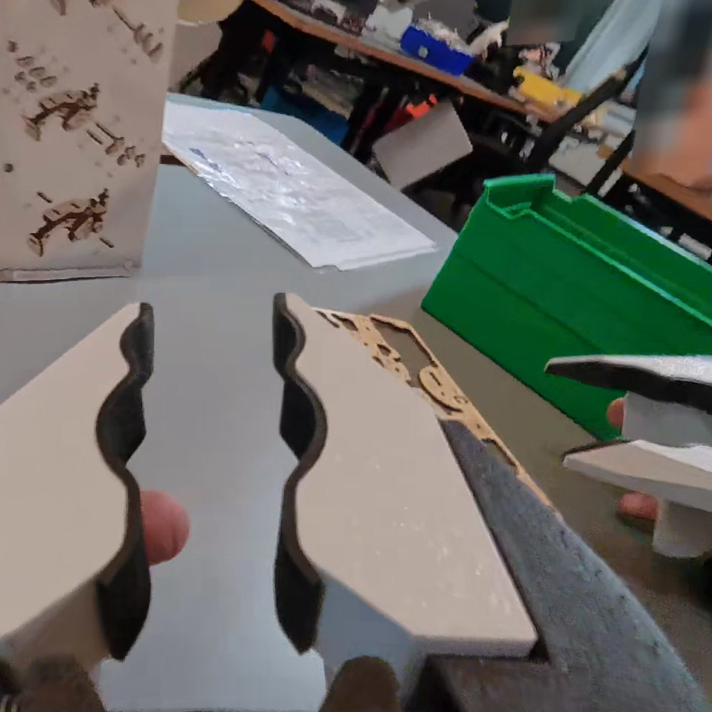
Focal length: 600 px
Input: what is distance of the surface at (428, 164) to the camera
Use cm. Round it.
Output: Approx. 330 centimeters.
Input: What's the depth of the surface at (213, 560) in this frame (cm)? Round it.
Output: Approx. 21 centimeters.
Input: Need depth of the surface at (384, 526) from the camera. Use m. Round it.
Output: Approx. 0.08 meters.
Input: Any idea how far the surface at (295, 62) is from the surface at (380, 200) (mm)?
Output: Approx. 2113 millimeters.
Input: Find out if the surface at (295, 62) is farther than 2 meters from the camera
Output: Yes.
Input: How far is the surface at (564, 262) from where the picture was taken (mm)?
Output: Approx. 431 millimeters.
